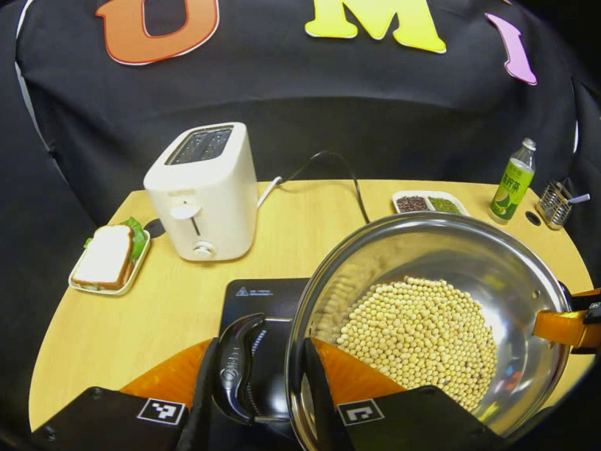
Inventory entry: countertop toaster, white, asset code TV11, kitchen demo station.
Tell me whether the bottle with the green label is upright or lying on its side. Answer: The bottle is standing upright.
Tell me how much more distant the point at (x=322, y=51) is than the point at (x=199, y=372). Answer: ~12.1 inches.
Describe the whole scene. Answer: A light wooden table stands in front of a black cloth backdrop with colourful letters on it. On the table are a white toaster, a sandwich on a small dish, a divided dish of small beans, a green-labelled bottle and a black cooktop. In the foreground, grippers with orange fingers are near a metal pan holding pale round beans.
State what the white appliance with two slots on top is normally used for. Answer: It is a toaster, normally used for browning slices of bread.
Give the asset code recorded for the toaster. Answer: The asset code recorded for the toaster is TV11.
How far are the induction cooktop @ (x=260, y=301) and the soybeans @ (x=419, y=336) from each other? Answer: ~6.3 inches.
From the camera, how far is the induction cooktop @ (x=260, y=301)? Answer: ~9.7 inches.
